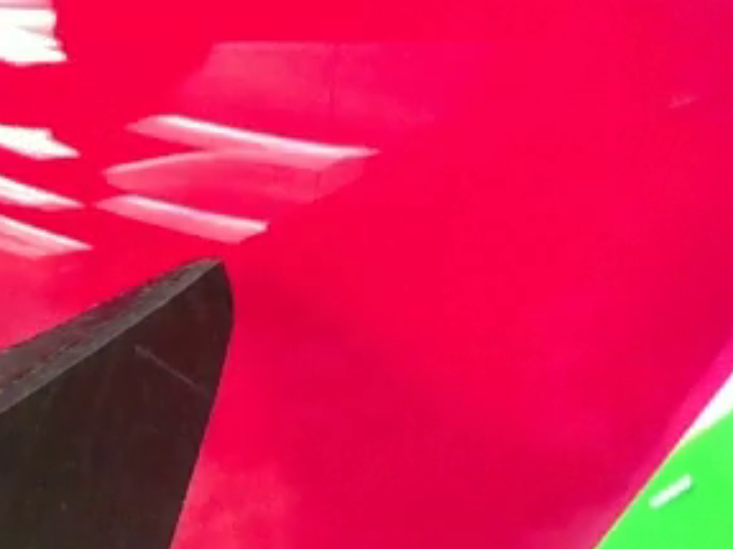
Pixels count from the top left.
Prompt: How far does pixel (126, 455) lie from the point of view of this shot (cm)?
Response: 12.3 centimeters.

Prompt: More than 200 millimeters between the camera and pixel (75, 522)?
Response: Nope.

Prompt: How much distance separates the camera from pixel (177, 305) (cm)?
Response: 13.6 centimeters.

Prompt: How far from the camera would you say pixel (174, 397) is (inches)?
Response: 5.4 inches.

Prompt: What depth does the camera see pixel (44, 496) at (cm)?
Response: 10.6 centimeters.

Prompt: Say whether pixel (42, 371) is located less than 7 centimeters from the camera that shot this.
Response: Nope.

